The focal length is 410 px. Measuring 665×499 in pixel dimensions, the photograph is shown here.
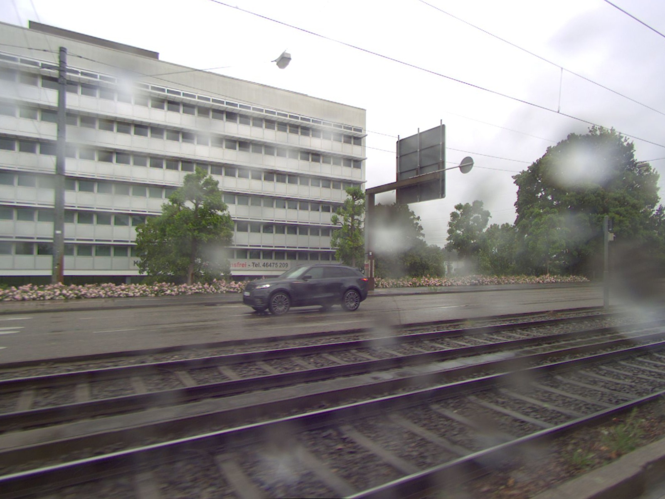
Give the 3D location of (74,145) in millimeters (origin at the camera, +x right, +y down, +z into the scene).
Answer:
(-28162, -10899, 43463)

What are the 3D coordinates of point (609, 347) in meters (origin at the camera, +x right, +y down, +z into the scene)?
(5.75, 1.96, 8.74)

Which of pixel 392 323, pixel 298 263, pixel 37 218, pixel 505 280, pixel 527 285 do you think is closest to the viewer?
pixel 392 323

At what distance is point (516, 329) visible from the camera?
1086 cm

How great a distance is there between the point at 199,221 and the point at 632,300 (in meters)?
20.2

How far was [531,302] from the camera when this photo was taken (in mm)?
16976

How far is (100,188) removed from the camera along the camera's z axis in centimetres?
4476

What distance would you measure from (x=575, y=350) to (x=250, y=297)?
9364mm

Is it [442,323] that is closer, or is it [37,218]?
[442,323]

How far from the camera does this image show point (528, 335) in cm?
914

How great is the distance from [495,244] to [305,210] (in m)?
31.4

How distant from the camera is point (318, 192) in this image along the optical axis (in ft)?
195

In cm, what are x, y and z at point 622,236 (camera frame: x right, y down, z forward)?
(2914, -121, 4261)

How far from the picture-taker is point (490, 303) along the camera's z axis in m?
16.3

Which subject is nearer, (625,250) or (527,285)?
(527,285)

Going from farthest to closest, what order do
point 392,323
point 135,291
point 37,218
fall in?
1. point 37,218
2. point 135,291
3. point 392,323

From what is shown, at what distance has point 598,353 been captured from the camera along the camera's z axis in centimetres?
774

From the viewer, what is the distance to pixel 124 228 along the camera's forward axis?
151ft

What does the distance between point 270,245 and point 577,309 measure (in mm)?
42774

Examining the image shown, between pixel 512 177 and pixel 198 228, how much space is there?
3988 cm

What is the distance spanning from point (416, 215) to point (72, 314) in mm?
40546

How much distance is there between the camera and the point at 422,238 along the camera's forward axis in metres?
47.7

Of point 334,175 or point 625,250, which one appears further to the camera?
point 334,175
